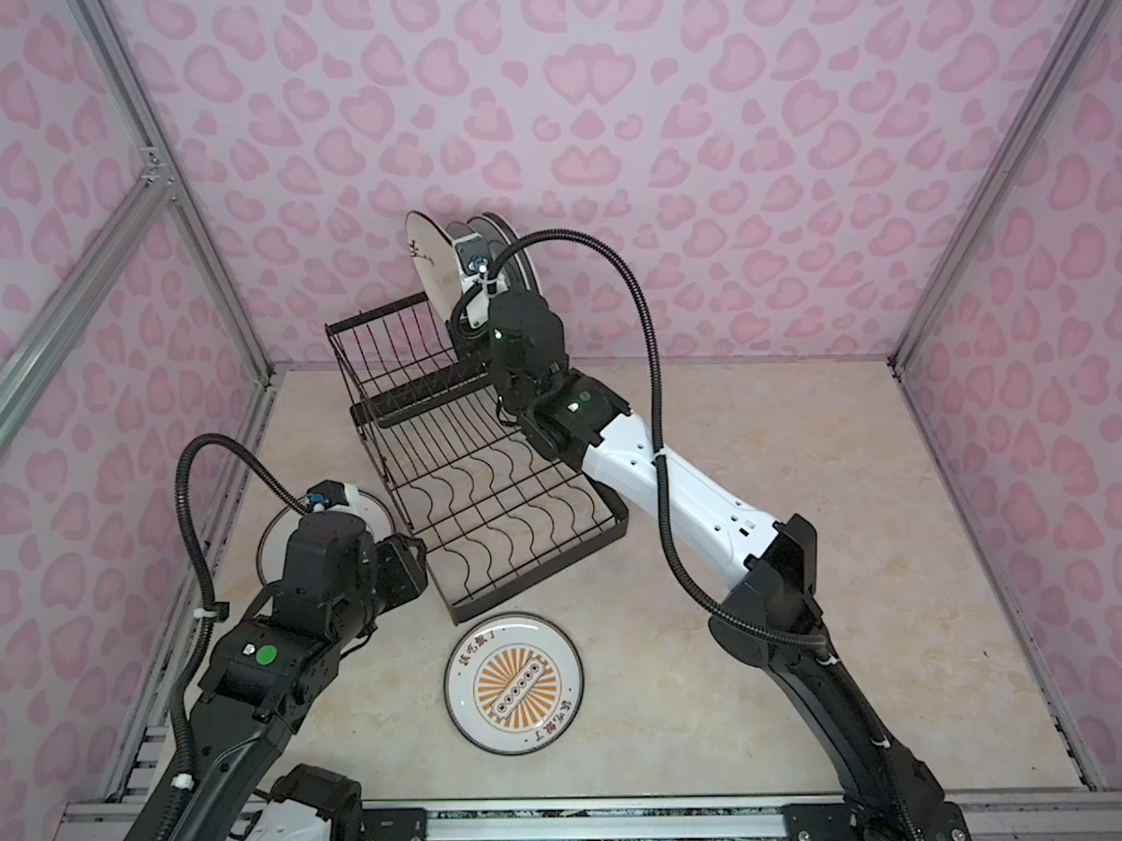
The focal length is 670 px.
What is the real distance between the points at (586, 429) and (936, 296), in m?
0.83
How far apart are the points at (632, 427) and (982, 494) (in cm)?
75.9
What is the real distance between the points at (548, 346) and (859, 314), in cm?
81.7
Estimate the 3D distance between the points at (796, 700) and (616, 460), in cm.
29.4
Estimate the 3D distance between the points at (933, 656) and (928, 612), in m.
0.06
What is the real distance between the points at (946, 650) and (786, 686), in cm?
41.0
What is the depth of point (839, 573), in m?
0.97
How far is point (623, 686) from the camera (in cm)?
86.5
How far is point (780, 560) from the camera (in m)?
0.63
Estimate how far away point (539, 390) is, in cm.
63.9
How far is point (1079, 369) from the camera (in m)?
0.87
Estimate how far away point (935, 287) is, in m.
1.13
